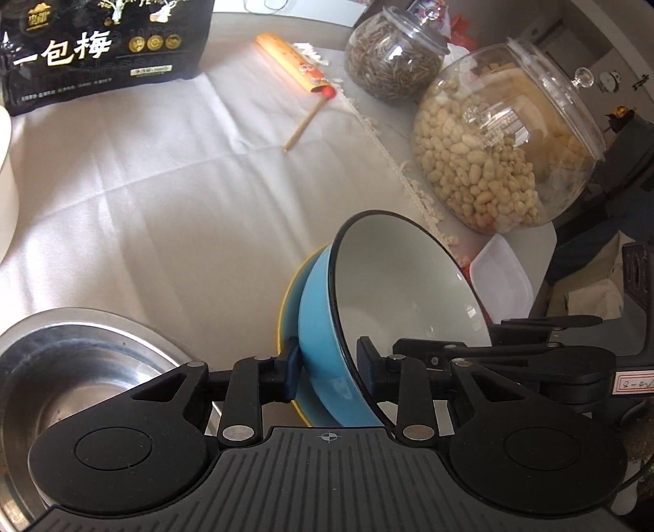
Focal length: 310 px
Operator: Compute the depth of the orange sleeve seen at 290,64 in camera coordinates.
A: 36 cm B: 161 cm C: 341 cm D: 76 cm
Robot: A
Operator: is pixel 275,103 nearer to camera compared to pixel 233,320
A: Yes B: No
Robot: B
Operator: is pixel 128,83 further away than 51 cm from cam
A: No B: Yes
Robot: A
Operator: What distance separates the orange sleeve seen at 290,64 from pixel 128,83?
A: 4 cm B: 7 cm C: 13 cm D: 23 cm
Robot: D
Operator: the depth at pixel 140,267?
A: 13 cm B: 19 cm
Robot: B
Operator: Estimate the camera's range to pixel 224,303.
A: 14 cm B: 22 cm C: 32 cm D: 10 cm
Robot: B
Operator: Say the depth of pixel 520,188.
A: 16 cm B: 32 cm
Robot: B
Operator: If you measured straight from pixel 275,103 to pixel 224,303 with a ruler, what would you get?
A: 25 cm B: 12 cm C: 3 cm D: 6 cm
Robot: A
